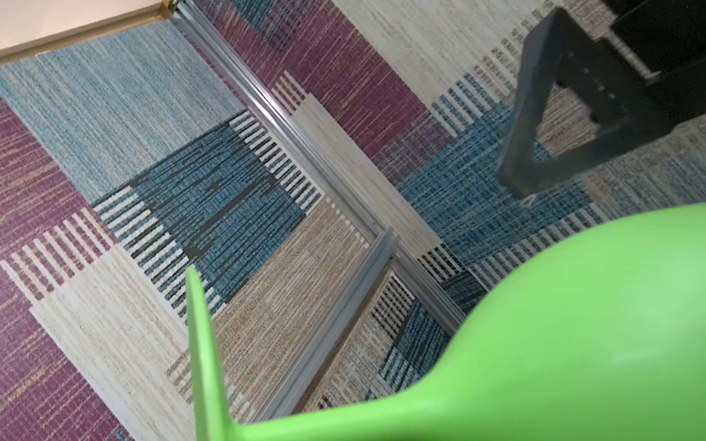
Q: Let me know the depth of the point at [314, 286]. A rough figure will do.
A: The camera is 768 mm from the point at [314, 286].
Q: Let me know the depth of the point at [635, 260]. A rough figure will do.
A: The camera is 123 mm from the point at [635, 260].
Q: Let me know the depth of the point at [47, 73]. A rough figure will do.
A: The camera is 582 mm from the point at [47, 73].
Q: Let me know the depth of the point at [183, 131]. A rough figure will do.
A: The camera is 717 mm from the point at [183, 131].
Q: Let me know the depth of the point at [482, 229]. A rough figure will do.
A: The camera is 857 mm from the point at [482, 229].
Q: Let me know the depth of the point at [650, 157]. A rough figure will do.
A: The camera is 728 mm from the point at [650, 157].
